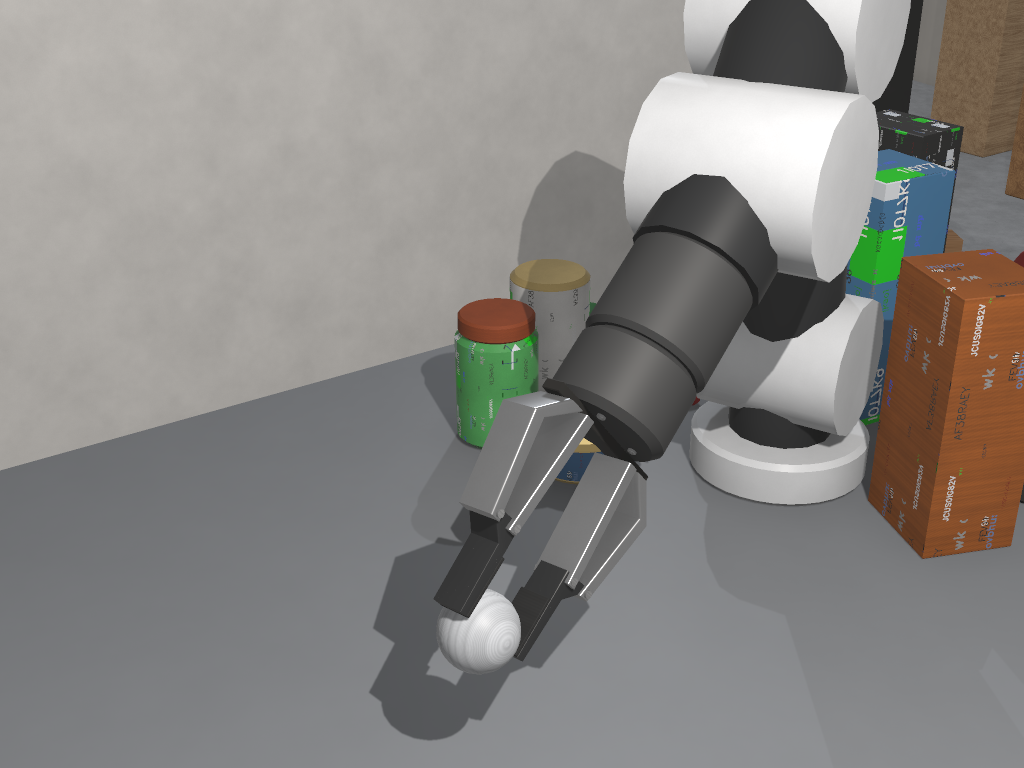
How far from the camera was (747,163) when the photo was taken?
26.24 inches

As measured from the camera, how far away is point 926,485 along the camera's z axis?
846mm

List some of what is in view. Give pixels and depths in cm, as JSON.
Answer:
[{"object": "jar", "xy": [492, 362], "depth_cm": 96.2}]

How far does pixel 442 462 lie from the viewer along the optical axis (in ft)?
3.240

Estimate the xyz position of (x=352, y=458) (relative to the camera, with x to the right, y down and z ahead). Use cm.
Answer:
(-12.7, 5.9, 99.4)

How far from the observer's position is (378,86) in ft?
4.591

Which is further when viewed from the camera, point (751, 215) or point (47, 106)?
point (47, 106)

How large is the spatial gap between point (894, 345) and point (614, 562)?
31.1 cm

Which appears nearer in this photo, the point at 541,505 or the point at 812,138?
the point at 812,138

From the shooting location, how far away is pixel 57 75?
119.9 cm

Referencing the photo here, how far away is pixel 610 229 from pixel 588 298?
670 mm

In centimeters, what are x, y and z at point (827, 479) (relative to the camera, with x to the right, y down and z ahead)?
(23.1, 7.0, 91.7)

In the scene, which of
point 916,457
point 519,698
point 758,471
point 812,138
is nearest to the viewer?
point 812,138

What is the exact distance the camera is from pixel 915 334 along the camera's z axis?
840 mm

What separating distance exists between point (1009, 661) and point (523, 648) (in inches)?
12.72

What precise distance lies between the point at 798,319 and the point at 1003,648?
0.837 feet

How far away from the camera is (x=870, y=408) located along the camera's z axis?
1033 mm

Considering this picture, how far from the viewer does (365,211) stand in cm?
144.8
